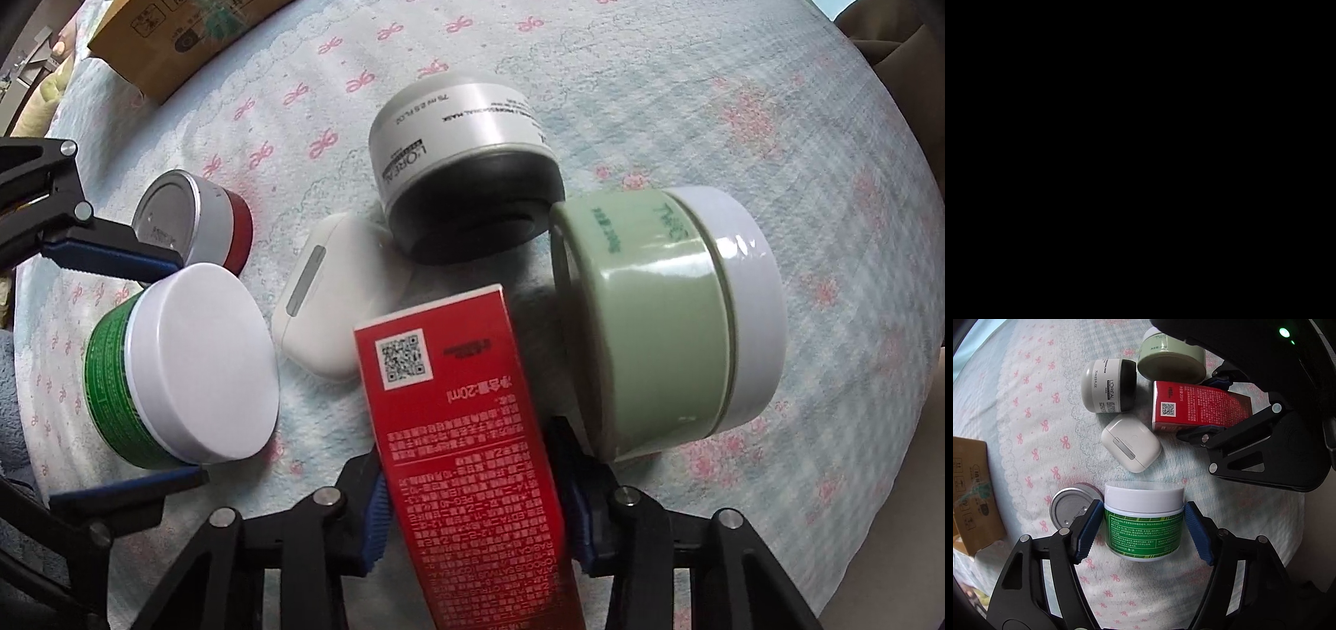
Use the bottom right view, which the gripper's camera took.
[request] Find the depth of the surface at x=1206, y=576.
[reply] 147 millimeters
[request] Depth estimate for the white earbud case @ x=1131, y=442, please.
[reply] 136 millimeters
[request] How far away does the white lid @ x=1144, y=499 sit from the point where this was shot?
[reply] 96 millimeters
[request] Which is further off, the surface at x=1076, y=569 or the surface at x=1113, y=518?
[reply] the surface at x=1076, y=569
